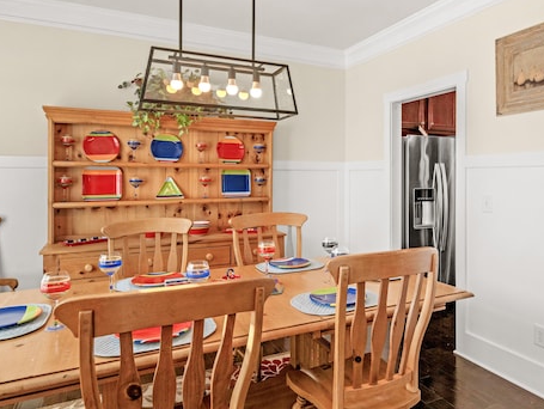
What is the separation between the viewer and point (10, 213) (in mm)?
2867

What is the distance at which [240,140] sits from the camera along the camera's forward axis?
11.5 feet

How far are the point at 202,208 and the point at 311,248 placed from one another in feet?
3.89

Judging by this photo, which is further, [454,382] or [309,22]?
[309,22]

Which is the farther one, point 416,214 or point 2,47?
point 416,214

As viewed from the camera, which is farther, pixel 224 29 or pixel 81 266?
pixel 224 29

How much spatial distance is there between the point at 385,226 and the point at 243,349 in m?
1.82

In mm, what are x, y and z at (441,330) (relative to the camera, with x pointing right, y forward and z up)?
(1422, 3322, -1049)

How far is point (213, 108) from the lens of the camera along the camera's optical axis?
75.0 inches

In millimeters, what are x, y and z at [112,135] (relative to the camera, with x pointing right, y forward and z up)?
(-1231, 2977, 536)

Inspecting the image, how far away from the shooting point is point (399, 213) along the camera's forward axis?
3556 millimetres

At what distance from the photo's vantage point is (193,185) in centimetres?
335

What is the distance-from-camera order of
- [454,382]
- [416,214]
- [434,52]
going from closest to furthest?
[454,382], [434,52], [416,214]

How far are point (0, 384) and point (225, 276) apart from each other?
3.62 ft

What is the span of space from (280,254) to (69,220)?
63.9 inches

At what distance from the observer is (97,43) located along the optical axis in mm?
3027

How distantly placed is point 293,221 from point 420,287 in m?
1.34

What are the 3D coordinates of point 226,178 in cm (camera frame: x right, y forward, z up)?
(-40, 343, 23)

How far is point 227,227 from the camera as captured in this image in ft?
11.4

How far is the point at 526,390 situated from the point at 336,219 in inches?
81.9

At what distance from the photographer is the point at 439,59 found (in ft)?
9.62

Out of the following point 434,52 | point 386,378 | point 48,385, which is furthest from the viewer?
point 434,52

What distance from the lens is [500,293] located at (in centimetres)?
259
